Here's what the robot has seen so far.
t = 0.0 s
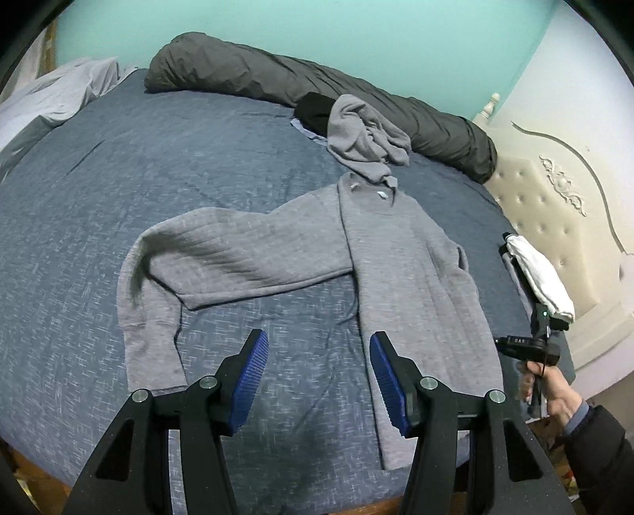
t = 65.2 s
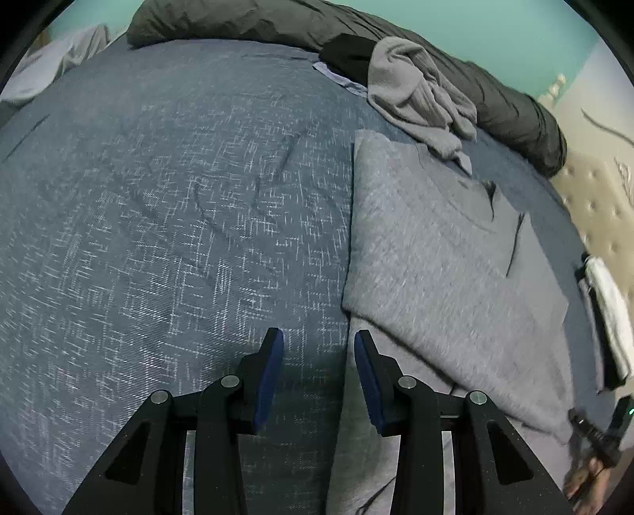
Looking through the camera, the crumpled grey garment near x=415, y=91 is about 35.4 centimetres away.
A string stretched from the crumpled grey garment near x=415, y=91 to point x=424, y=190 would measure 26.9 centimetres.
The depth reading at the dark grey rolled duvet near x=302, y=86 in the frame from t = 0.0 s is 75.2 centimetres.
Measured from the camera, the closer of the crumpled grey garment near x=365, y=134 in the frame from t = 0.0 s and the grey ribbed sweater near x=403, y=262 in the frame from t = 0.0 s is the grey ribbed sweater.
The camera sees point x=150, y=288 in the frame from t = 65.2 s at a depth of 13.6 centimetres.
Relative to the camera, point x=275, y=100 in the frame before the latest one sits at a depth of 75.6 centimetres.
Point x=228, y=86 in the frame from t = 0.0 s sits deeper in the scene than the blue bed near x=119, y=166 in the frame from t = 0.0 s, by 32.5 centimetres.
